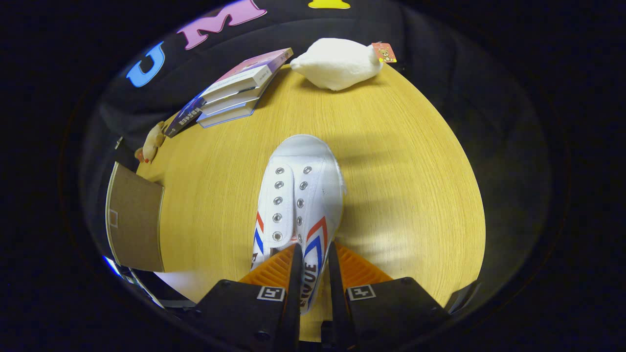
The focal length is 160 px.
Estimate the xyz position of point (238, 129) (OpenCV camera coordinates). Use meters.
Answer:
(-0.160, -0.124, 0.285)

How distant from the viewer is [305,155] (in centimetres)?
16.5

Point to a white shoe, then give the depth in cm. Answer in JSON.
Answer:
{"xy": [298, 195], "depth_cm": 14.7}

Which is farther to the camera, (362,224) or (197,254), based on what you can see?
(197,254)

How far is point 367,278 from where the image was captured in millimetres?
81

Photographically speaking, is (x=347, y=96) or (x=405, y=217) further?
(x=347, y=96)

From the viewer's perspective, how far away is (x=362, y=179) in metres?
0.186

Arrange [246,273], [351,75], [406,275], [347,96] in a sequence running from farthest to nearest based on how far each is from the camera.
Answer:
[347,96]
[351,75]
[246,273]
[406,275]

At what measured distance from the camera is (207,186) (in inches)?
9.51

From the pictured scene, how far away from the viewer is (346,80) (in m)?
0.239

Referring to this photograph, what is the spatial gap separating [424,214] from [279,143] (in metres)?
0.230

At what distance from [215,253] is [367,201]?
23.4cm

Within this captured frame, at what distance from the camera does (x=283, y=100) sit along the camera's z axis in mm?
295

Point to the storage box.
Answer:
(134,225)

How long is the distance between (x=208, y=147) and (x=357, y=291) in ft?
1.228

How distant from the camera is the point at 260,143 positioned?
0.822ft

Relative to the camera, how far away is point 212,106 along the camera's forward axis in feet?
0.882

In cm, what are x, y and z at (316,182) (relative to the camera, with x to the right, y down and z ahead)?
(-0.1, 0.0, 14.7)

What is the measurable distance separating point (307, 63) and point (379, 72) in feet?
0.659
